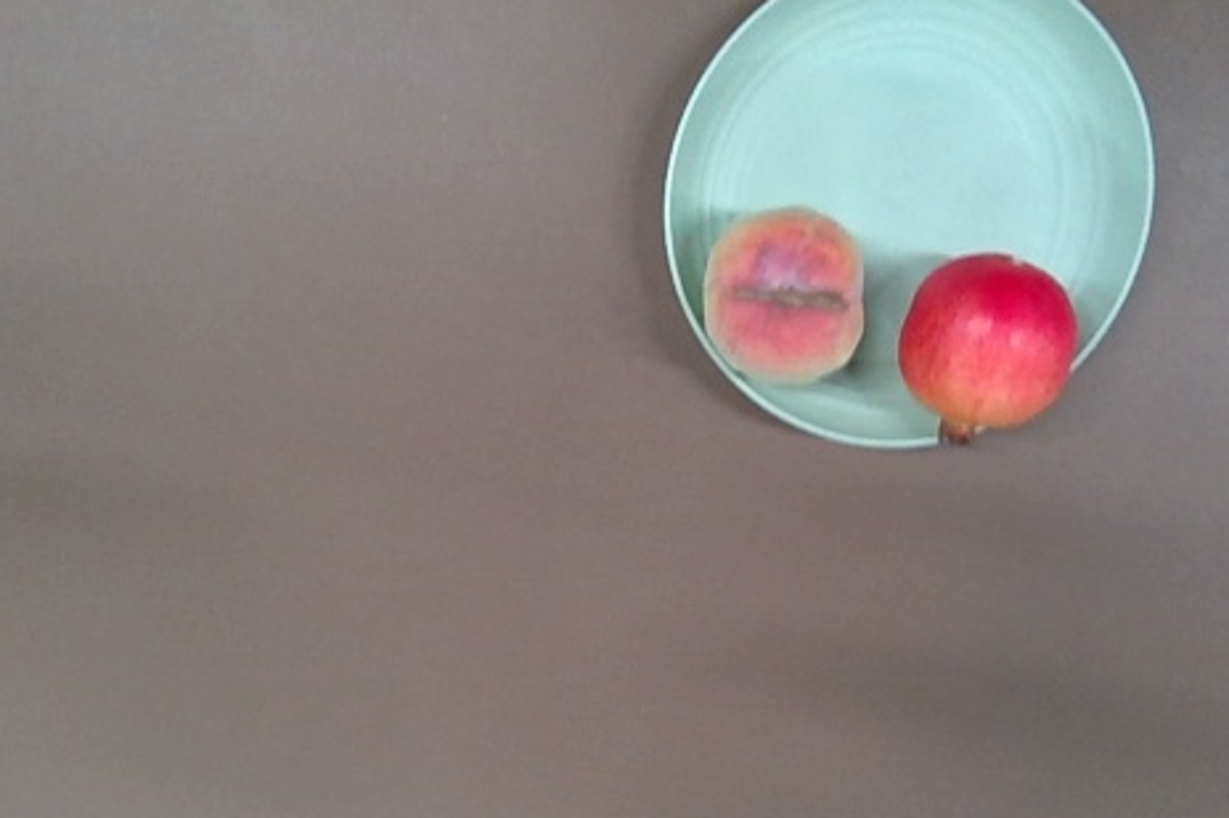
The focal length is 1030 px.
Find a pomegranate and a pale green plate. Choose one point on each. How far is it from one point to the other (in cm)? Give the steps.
Pomegranate: pixel (989, 340), depth ≈ 44.6 cm
Pale green plate: pixel (923, 93), depth ≈ 48.2 cm
Offset in the image plane ≈ 12.4 cm
Depth offset = 48.2 − 44.6 = 3.6 cm
Straight-line distance = √(offset in the image plane² + depth offset²) = √(12.4² + 3.6²) = 12.9 cm
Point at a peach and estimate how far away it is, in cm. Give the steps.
Position in the image: (782, 279)
Edges: (782, 210), (782, 382)
Apparent size = 382 − 210 = 172 px
Real size ≈ 7.7 cm
Depth = focal length × real size / apparent size = 1030 × 7.7 / 172 = 46.1 cm
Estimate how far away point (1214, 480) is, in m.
0.526
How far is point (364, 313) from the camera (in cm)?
52.5
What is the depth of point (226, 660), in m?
0.582
